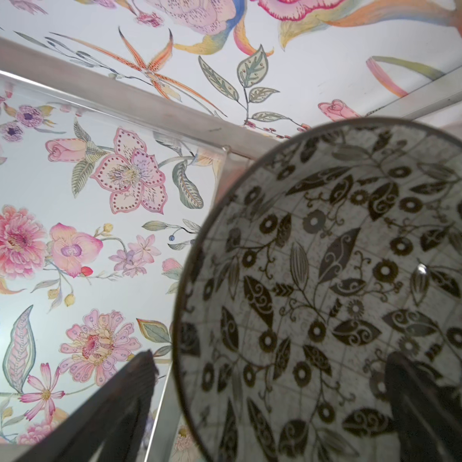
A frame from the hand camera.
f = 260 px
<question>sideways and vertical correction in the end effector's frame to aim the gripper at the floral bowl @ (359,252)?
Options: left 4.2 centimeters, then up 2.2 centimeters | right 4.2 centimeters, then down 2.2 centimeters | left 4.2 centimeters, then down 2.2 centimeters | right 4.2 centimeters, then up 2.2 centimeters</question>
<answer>right 4.2 centimeters, then up 2.2 centimeters</answer>
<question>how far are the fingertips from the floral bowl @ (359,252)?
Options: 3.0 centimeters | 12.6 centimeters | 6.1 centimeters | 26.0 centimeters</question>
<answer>6.1 centimeters</answer>
